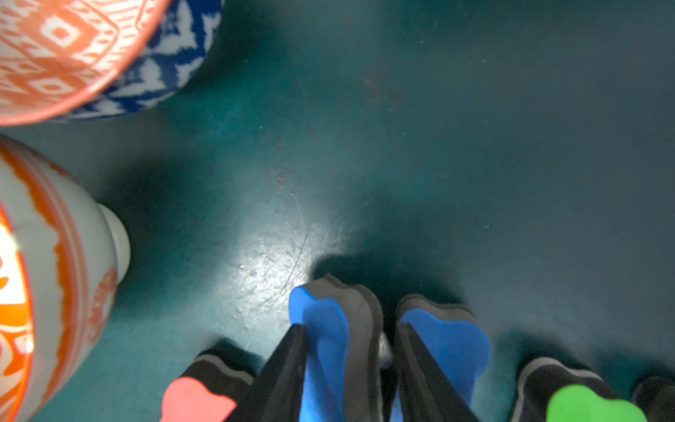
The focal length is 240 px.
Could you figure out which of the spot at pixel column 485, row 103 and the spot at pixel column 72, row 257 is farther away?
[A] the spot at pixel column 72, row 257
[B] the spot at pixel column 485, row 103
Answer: B
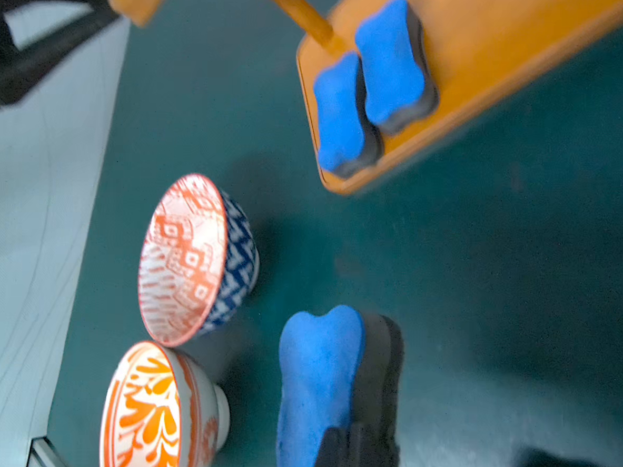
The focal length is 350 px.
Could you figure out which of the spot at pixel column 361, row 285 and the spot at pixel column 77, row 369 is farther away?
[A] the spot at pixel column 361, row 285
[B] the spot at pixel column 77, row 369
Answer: B
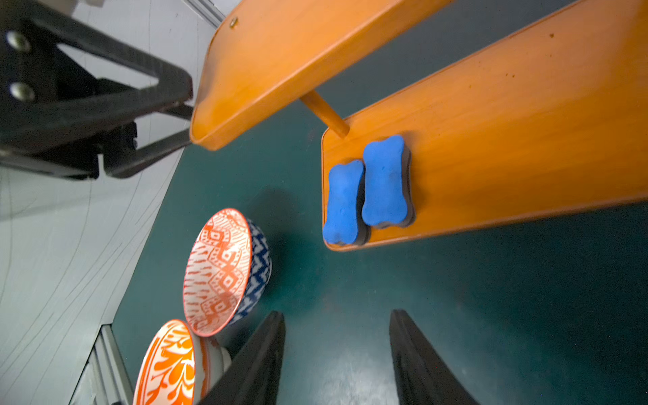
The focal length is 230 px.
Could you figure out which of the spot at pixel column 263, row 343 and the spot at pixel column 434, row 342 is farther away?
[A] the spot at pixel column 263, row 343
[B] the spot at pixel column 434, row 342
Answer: B
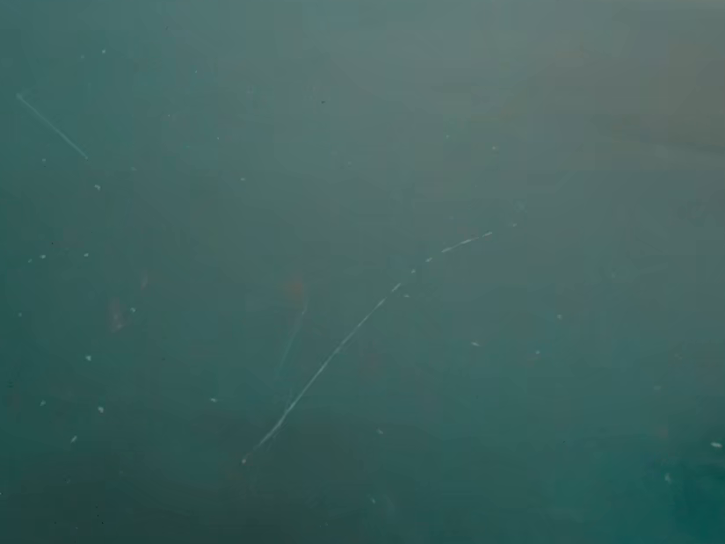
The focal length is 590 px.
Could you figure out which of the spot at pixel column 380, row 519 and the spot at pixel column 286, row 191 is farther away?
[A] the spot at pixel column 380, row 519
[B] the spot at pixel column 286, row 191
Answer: B
